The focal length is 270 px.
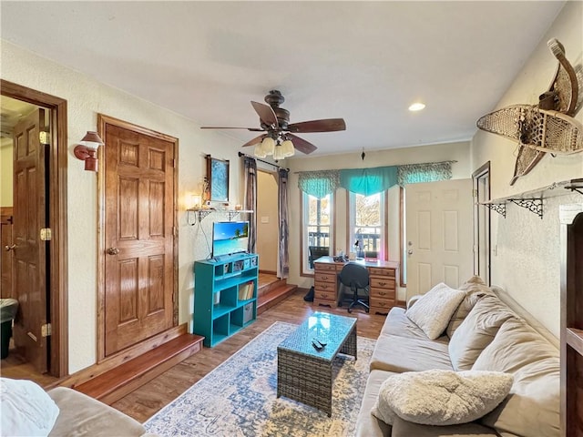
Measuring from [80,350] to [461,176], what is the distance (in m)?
4.99

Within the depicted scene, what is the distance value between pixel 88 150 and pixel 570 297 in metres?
2.89

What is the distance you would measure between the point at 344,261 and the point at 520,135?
3104 mm

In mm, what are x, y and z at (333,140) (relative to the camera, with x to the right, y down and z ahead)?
(640, -1177, 4148)

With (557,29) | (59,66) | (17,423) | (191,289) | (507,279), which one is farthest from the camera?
(191,289)

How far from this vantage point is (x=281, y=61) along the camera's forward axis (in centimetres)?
198

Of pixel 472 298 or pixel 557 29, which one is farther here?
pixel 472 298

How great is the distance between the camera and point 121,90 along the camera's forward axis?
2504 millimetres

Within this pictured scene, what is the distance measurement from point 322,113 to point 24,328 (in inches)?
136

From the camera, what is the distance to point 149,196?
281cm

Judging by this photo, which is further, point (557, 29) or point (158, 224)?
point (158, 224)

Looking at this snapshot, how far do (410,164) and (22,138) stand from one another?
15.6 ft

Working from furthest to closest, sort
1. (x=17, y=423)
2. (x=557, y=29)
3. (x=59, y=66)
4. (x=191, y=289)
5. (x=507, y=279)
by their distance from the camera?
(x=191, y=289), (x=507, y=279), (x=59, y=66), (x=557, y=29), (x=17, y=423)

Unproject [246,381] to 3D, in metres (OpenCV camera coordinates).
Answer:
(-0.39, 1.42, 2.39)

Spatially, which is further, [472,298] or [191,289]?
[191,289]

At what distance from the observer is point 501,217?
2.69m

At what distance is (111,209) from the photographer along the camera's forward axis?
8.07ft

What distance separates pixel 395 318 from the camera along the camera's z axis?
106 inches

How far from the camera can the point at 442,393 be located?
3.64 ft

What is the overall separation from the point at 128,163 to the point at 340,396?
9.13 ft

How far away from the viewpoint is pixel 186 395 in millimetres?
2213

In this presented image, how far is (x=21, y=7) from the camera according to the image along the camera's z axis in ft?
4.93

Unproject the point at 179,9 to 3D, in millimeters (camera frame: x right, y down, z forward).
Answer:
(-607, -1138, 1494)
